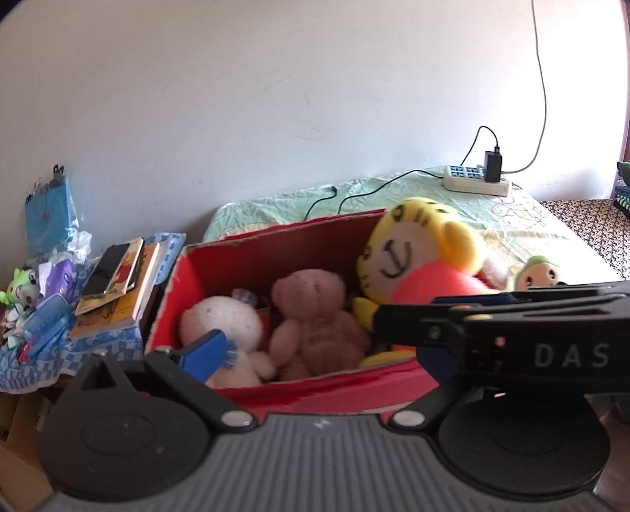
**The red cardboard box seen at (276, 236) is less than 61 cm from camera, true?**
yes

**How far into the scene is the white plush seen at (225, 319), counting from the camera? Report lengths in cm. Reply in plain English.**
The camera is separated from the white plush seen at (225, 319) by 24.4 cm.

**Of the power strip seen at (473, 181) and the yellow tiger plush seen at (414, 244), which one is farther from the camera? Reply in plain English.**
For the yellow tiger plush seen at (414, 244) versus the power strip seen at (473, 181), the deeper object is the power strip.

**Range to the phone seen at (108, 268)? Report lengths in cm. Reply in plain English.**
The phone seen at (108, 268) sits 49.1 cm from the camera.

